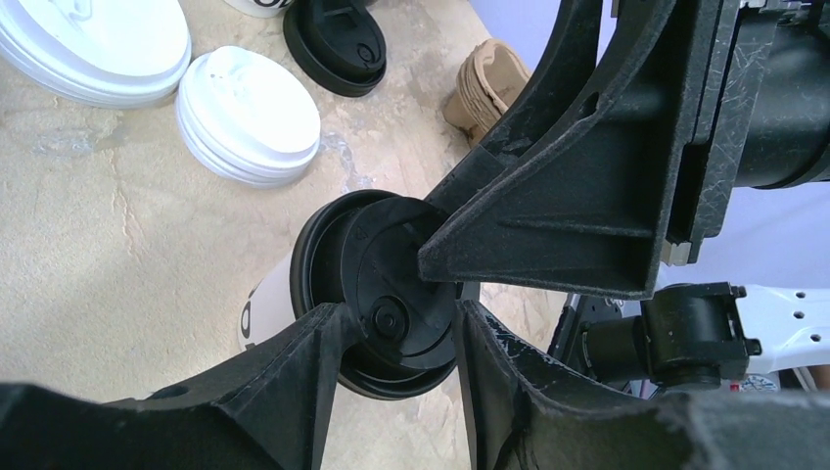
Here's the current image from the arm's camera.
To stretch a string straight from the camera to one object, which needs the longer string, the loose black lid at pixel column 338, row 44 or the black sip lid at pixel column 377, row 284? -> The loose black lid
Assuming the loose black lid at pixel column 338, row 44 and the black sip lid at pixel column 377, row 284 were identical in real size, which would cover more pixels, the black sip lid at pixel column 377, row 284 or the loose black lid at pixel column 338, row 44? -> The black sip lid
